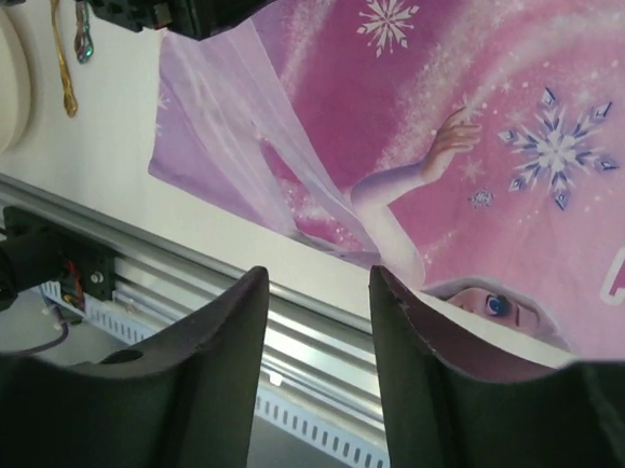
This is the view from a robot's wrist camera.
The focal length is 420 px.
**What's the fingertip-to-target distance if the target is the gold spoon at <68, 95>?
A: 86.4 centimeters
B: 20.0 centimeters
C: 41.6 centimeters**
C

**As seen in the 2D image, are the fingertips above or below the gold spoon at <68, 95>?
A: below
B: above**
A

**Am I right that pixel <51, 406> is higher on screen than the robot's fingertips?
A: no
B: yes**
A

